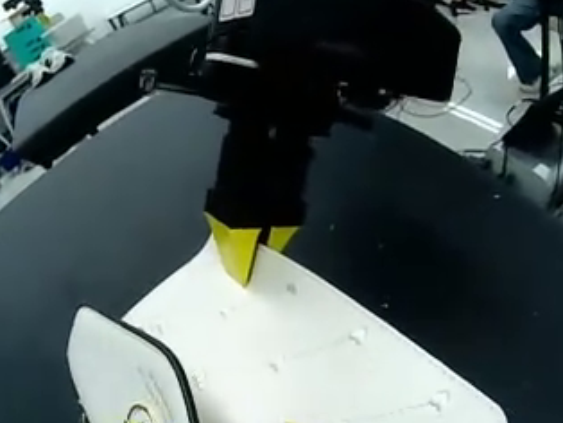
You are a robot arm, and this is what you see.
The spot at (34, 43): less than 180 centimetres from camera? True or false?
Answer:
false
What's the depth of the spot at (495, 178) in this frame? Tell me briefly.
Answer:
That's 28.2 centimetres.
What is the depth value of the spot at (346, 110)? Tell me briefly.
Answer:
The camera is 21.3 centimetres from the spot at (346, 110).
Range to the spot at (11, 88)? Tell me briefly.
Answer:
Roughly 344.2 centimetres from the viewpoint.
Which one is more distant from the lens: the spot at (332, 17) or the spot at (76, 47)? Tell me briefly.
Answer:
The spot at (76, 47).
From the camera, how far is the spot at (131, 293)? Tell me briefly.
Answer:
About 29.4 centimetres.
